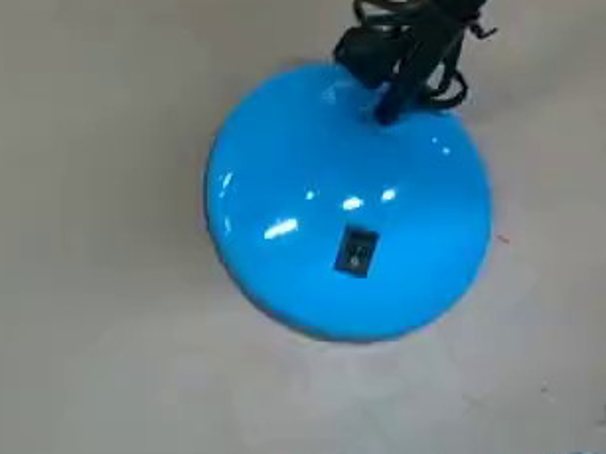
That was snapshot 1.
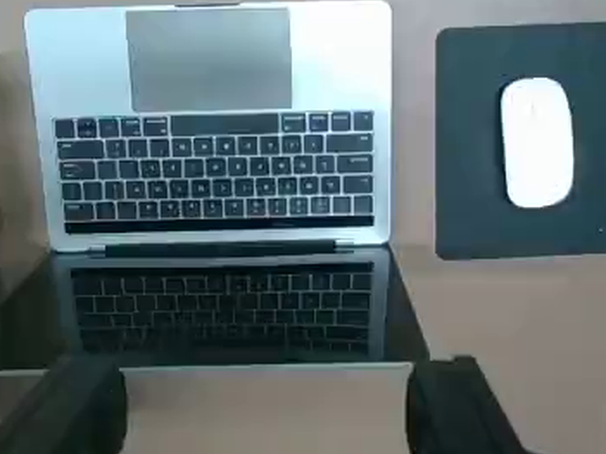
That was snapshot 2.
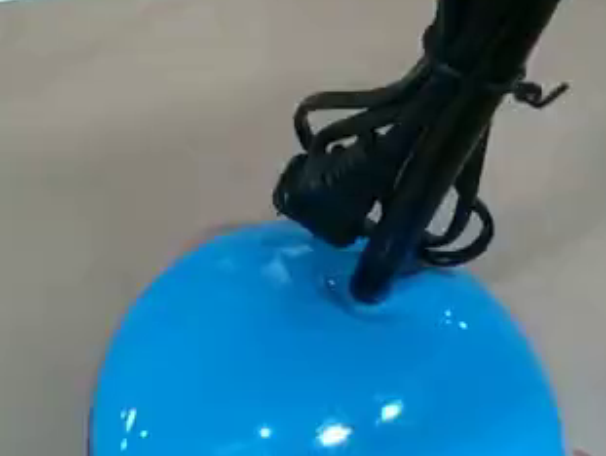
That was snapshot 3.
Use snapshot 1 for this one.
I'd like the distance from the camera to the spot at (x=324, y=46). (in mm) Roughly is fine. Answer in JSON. {"estimate_mm": 396}
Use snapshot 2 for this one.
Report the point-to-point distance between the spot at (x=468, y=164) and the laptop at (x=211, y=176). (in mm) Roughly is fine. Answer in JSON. {"estimate_mm": 226}
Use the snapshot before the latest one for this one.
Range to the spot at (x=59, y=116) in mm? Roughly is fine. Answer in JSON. {"estimate_mm": 571}
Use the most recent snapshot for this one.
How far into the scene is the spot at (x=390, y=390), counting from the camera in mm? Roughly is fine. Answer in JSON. {"estimate_mm": 222}
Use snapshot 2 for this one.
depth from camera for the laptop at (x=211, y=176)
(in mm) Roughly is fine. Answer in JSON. {"estimate_mm": 587}
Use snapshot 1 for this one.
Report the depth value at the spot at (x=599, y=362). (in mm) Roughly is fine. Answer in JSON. {"estimate_mm": 374}
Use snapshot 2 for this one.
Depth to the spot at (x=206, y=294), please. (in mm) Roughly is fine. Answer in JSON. {"estimate_mm": 521}
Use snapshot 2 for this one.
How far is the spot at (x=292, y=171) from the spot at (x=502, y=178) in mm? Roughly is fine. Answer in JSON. {"estimate_mm": 187}
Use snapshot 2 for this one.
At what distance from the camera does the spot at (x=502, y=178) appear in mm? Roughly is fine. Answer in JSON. {"estimate_mm": 588}
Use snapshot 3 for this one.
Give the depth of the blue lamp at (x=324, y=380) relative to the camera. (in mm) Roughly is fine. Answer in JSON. {"estimate_mm": 219}
